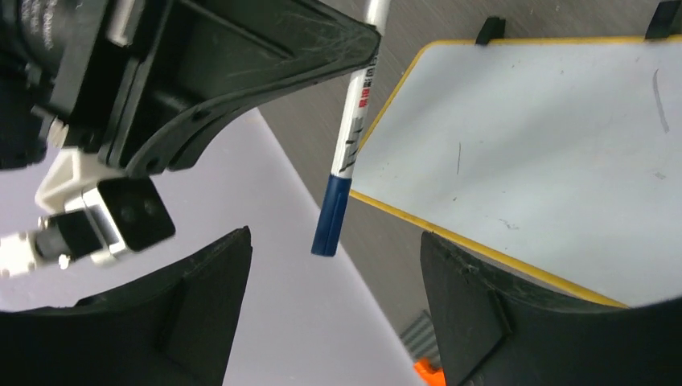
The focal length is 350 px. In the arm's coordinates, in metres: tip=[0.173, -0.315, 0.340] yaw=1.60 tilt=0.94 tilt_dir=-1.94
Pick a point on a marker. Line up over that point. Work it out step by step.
Marker: pixel (327, 233)
Where the gripper would land: (569, 121)
Offset right in the picture ~ -0.008 m
Offset up in the picture ~ -0.005 m
Picture right, in the arm's axes = (cos(yaw), sin(yaw)) = (cos(1.60), sin(1.60)) = (-0.029, 1.000)
Picture up, in the arm's axes = (-sin(yaw), cos(yaw)) = (-1.000, -0.029)
Move = offset right * picture right + offset up * picture up = -0.008 * (-0.029, 1.000) + (-0.005) * (-1.000, -0.029) = (0.005, -0.008) m
Target = tip + move = (0.173, -0.315) + (0.005, -0.008) = (0.178, -0.323) m
Distance to move = sqrt(0.005**2 + (-0.008)**2) = 0.009 m
Already lined up (within 0.02 m)? 0.009 < 0.02, so yes
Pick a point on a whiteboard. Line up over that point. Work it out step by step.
Whiteboard: pixel (522, 150)
Where the gripper would land: (569, 121)
Offset right in the picture ~ -0.019 m
Offset up in the picture ~ -0.024 m
Picture right, in the arm's axes = (cos(yaw), sin(yaw)) = (cos(1.60), sin(1.60)) = (-0.029, 1.000)
Picture up, in the arm's axes = (-sin(yaw), cos(yaw)) = (-1.000, -0.029)
Move = offset right * picture right + offset up * picture up = -0.019 * (-0.029, 1.000) + (-0.024) * (-1.000, -0.029) = (0.025, -0.018) m
Target = tip + move = (0.173, -0.315) + (0.025, -0.018) = (0.198, -0.333) m
Distance to move = sqrt(0.025**2 + (-0.018)**2) = 0.031 m
Already lined up (within 0.02 m)? 0.031 >= 0.02, so no
